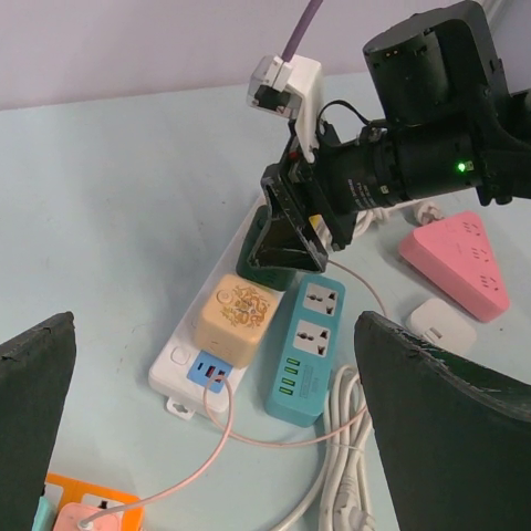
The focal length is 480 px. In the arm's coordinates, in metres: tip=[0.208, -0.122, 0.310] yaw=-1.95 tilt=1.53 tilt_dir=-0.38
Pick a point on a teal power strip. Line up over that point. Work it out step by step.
Teal power strip: at (304, 367)
Where the gripper would land: (175, 516)
Gap right in the picture ≈ 0.114 m
Gap up in the picture ≈ 0.124 m
Picture right, in the arm's axes = (cos(yaw), sin(yaw)) = (cos(-1.95), sin(-1.95)) = (-0.370, -0.929)
Picture up, in the arm's axes = (-sin(yaw), cos(yaw)) = (0.929, -0.370)
Move = gap right * picture right + gap up * picture up = 0.114 * (-0.370, -0.929) + 0.124 * (0.929, -0.370) = (0.073, -0.152) m
New position = tip + move = (0.208, -0.122) + (0.073, -0.152) = (0.281, -0.274) m
Length of the move = sqrt(0.073^2 + (-0.152)^2) = 0.169 m
Lined up before the move (within 0.02 m)? 0.169 >= 0.02, so no
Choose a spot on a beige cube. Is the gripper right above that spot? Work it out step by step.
Beige cube: at (237, 314)
Where the gripper would land: (175, 516)
Gap right in the picture ≈ 0.042 m
Gap up in the picture ≈ 0.141 m
Picture right, in the arm's axes = (cos(yaw), sin(yaw)) = (cos(-1.95), sin(-1.95)) = (-0.370, -0.929)
Picture up, in the arm's axes = (-sin(yaw), cos(yaw)) = (0.929, -0.370)
Move = gap right * picture right + gap up * picture up = 0.042 * (-0.370, -0.929) + 0.141 * (0.929, -0.370) = (0.115, -0.091) m
New position = tip + move = (0.208, -0.122) + (0.115, -0.091) = (0.323, -0.213) m
Length of the move = sqrt(0.115^2 + (-0.091)^2) = 0.147 m
Lined up (within 0.02 m)? 0.147 >= 0.02, so no
